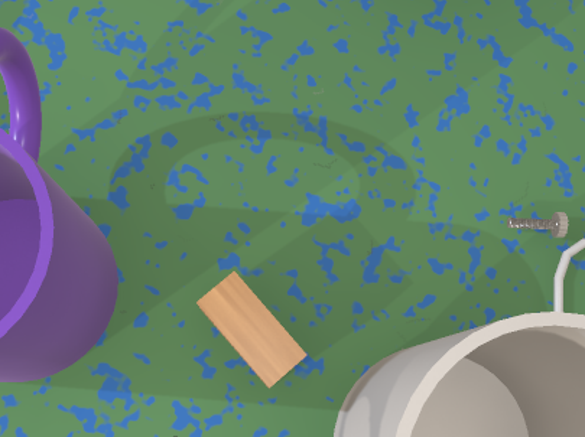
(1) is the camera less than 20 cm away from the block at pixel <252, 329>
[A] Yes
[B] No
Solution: [B] No
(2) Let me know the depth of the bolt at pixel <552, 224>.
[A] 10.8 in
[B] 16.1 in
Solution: [A] 10.8 in
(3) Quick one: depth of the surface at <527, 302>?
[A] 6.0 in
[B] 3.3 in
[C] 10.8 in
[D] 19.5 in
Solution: [C] 10.8 in
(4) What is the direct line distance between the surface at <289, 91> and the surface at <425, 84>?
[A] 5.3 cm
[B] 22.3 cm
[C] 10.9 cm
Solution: [A] 5.3 cm
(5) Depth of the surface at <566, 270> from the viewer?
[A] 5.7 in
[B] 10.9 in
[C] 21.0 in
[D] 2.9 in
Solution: [B] 10.9 in
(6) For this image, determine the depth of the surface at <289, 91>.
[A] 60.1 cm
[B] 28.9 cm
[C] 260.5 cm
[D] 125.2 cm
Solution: [B] 28.9 cm
